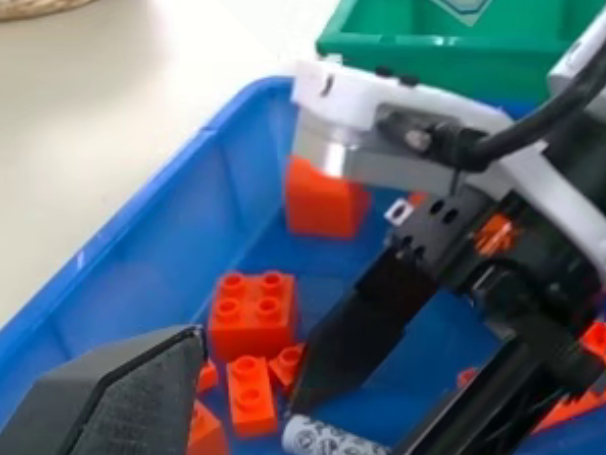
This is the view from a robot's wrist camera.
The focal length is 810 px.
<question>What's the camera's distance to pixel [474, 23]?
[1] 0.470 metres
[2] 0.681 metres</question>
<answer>[1]</answer>
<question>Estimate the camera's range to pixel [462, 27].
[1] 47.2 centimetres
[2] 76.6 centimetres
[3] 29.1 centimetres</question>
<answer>[1]</answer>
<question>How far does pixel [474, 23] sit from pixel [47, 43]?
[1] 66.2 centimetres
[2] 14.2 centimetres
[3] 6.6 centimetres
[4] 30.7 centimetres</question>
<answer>[4]</answer>
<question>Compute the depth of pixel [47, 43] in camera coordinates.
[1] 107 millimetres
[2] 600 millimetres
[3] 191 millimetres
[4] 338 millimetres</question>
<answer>[2]</answer>
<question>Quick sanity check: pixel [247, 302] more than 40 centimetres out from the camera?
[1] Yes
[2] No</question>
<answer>[2]</answer>
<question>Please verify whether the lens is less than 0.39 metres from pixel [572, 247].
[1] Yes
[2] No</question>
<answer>[1]</answer>
